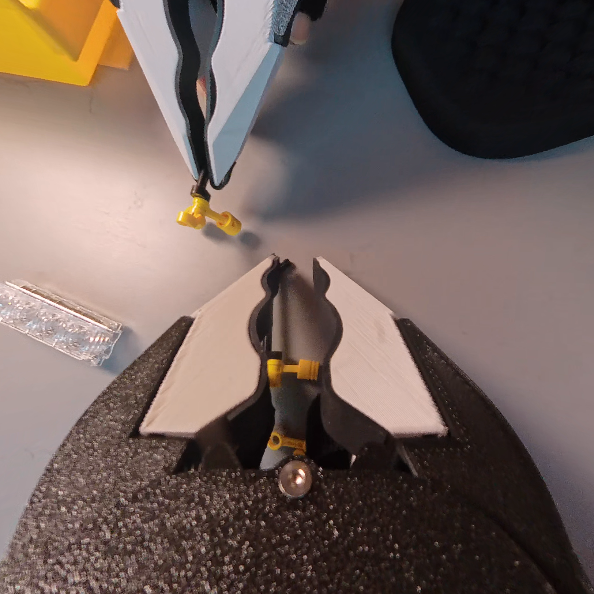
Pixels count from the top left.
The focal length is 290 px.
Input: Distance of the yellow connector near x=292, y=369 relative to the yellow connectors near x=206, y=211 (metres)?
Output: Best guess: 0.088 metres.
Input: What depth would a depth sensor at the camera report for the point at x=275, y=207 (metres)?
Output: Depth: 0.168 metres.
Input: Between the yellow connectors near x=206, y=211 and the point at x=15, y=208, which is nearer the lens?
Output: That would be the yellow connectors near x=206, y=211.
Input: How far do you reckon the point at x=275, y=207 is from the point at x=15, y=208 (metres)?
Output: ~0.160 metres
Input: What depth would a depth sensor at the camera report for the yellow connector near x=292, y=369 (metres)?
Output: Somewhere near 0.146 metres.
